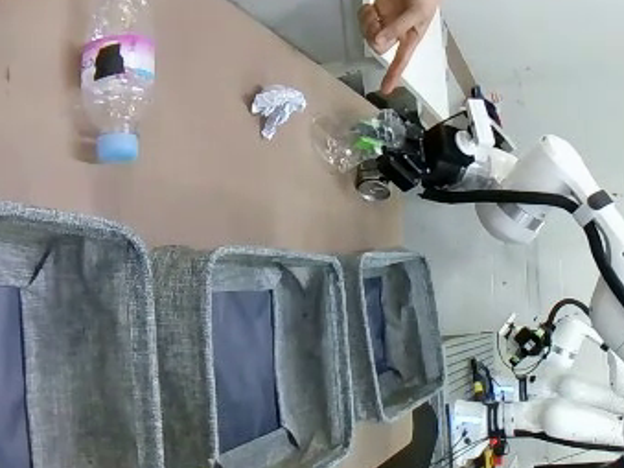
Operator: Please tell me the depth of the point at column 510, row 290 as seen from the camera. Spell it out.
Robot: three hundred seventy-four centimetres
Operator: Give an estimate of the distance between the point at column 521, row 98 and the point at column 126, row 327. Spell it out.
Robot: three hundred eighty-three centimetres
Operator: the point at column 126, row 327 vs the point at column 429, row 93, which is further away
Robot: the point at column 429, row 93
Operator: How distant is the point at column 429, row 93 from the point at column 271, row 336? Spell it out.
Robot: one hundred one centimetres
